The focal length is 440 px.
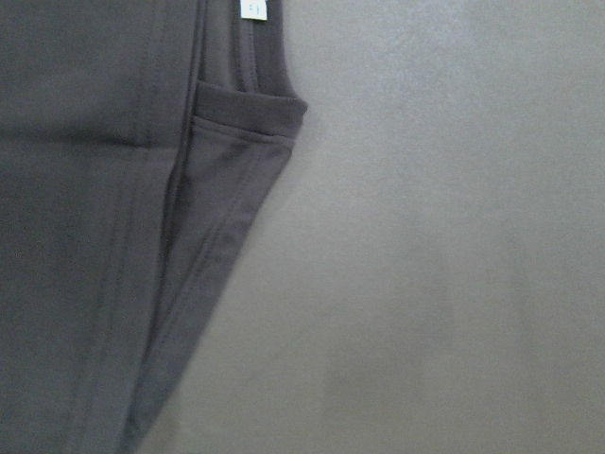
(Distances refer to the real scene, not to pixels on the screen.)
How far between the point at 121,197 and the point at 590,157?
0.21m

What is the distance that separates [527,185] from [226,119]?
0.14 metres

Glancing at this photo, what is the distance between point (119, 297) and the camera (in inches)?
7.11

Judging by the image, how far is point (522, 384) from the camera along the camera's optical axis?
183 millimetres

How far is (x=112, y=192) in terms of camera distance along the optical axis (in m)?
0.19

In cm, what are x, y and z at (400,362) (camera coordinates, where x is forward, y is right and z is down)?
(18.3, 4.0, 5.7)

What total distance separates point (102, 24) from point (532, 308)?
236 millimetres

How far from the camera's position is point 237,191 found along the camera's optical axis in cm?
19.3

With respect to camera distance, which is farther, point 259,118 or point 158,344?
point 259,118

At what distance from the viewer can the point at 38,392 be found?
0.563 feet

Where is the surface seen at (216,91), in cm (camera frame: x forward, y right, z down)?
(20.2, -4.0, -6.2)

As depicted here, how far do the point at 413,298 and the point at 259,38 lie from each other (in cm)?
14.0

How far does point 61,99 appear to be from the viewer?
0.20m

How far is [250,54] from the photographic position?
0.21 m

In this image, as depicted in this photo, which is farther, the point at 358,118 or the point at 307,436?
the point at 358,118

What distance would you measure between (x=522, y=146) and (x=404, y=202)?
0.209ft

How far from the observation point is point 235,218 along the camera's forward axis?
19.1 cm

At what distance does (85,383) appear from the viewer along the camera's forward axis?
6.80 inches

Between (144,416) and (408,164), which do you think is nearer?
(144,416)

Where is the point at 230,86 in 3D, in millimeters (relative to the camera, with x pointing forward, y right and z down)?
(203, -34, -65)

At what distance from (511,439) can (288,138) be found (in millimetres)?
158
